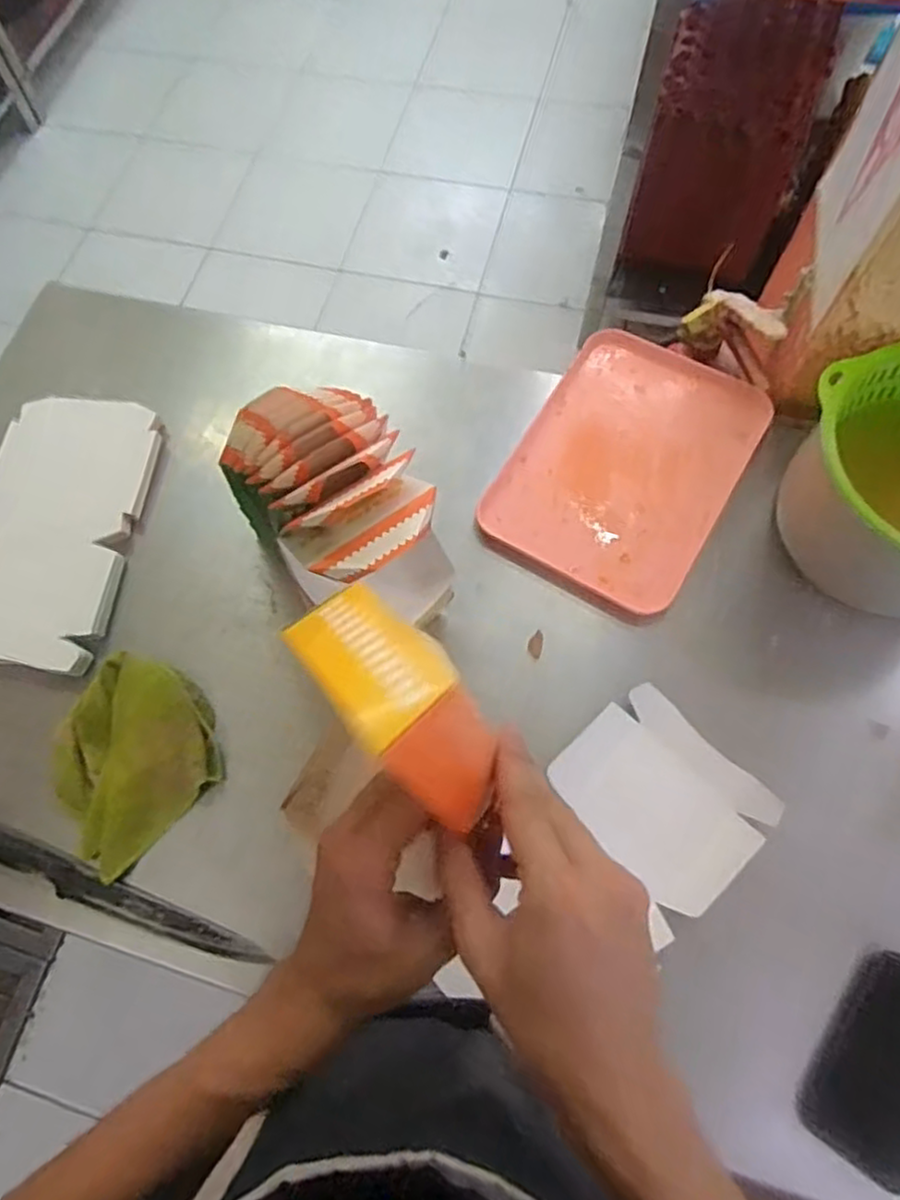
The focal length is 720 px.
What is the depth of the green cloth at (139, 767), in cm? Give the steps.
Edges: (66, 813), (198, 687)
Actual size ~ 17.0 cm
Apparent size = sqrt((198 - 66)**2 + (813 - 687)**2) = 182 px
Depth = focal length * actual size / apparent size = 720 * 17.0 / 182 = 67.3 cm
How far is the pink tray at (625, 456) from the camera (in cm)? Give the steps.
Edges: (691, 358), (565, 588)
Actual size ~ 27.8 cm
Apparent size = sqrt((691 - 565)**2 + (588 - 358)**2) = 262 px
Depth = focal length * actual size / apparent size = 720 * 27.8 / 262 = 76.4 cm
